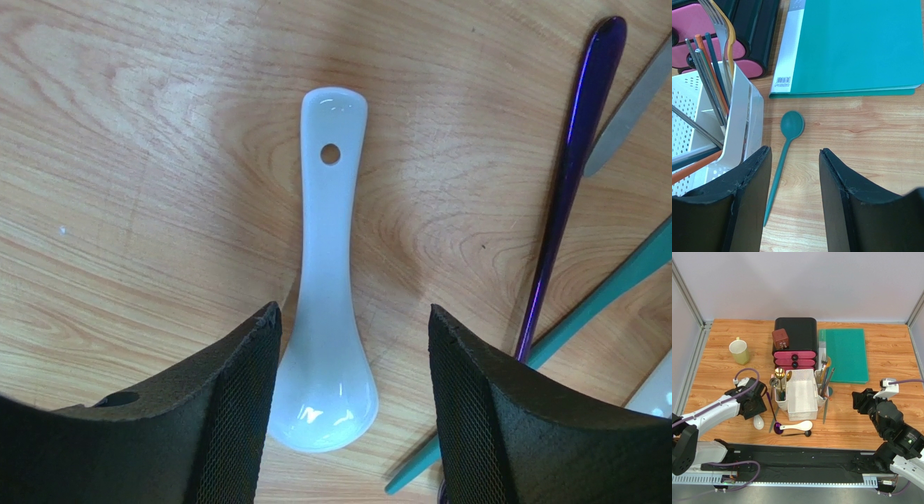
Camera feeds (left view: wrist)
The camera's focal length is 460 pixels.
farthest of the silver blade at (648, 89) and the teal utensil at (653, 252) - The teal utensil
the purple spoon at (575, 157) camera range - 138 mm
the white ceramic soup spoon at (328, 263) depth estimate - 145 mm
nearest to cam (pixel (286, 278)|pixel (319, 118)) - Pixel (319, 118)
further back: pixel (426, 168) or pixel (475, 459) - Pixel (426, 168)
